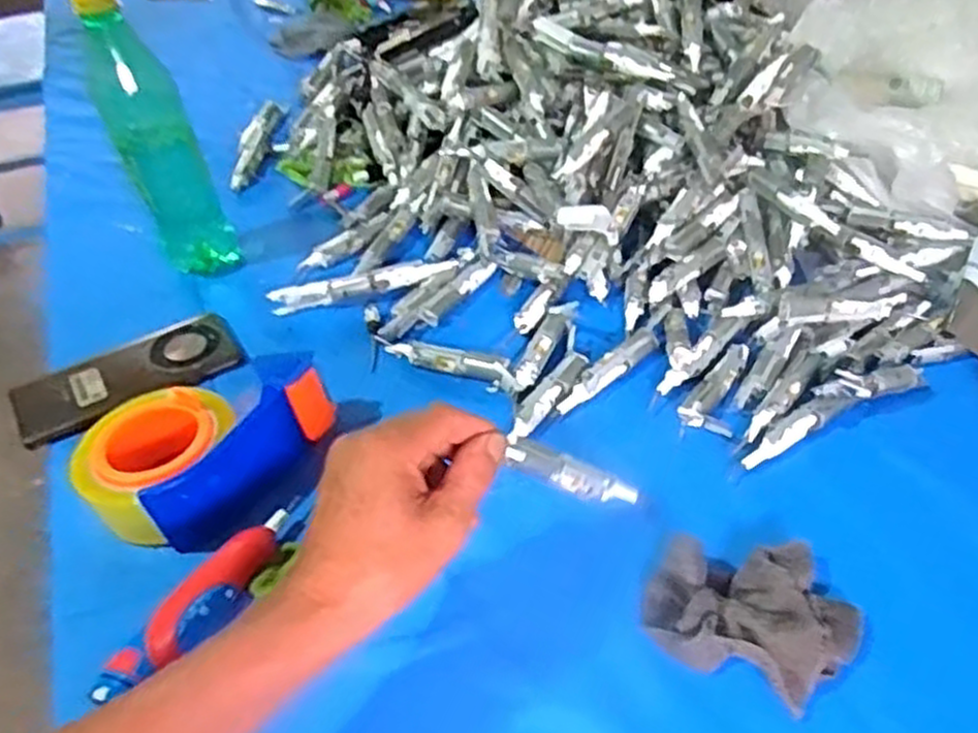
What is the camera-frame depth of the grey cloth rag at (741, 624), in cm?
47.2
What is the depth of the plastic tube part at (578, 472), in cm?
49.5
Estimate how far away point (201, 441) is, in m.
0.526
